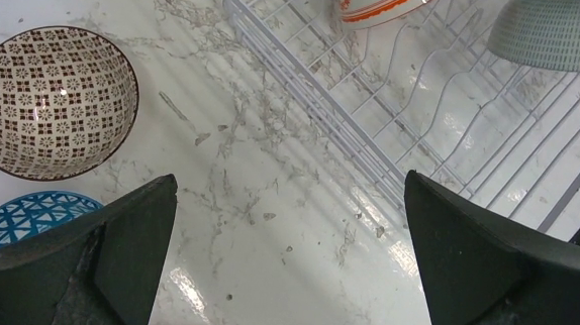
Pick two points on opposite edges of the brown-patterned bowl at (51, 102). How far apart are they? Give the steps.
True size ≈ 11.5 cm
Edge pixels: (52, 26), (52, 180)
Size in the image = 180 − 26 = 154 px
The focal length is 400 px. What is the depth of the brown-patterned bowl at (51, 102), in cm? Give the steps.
Distance from the camera = focal length × true size ÷ size in the image = 400 × 11.5 ÷ 154 = 29.9 cm
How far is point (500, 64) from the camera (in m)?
0.429
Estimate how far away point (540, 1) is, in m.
0.260
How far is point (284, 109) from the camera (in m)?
0.375
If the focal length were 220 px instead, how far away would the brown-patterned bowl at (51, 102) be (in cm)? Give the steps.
Distance from the camera = focal length × true size ÷ size in the image = 220 × 11.5 ÷ 154 = 16.4 cm
